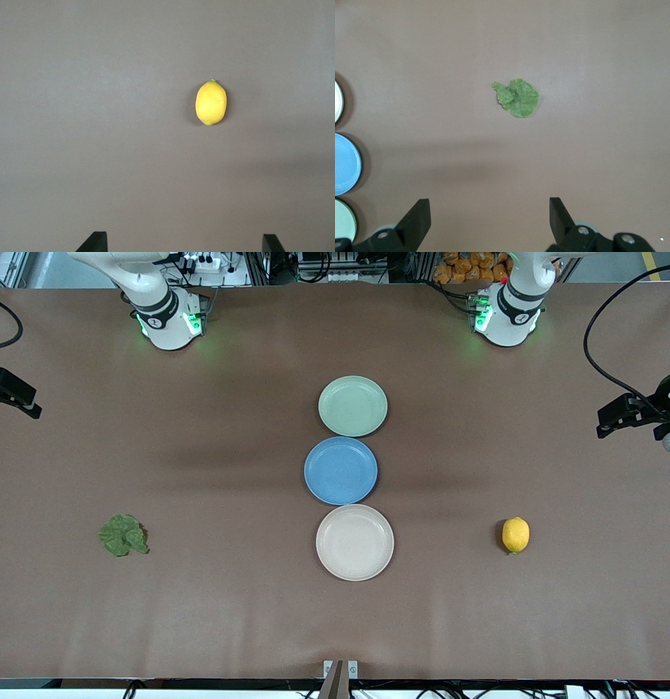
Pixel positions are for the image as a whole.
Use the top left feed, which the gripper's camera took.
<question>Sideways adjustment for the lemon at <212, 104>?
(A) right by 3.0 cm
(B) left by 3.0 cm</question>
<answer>A</answer>
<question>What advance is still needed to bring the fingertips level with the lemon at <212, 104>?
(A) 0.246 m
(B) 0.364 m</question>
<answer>B</answer>
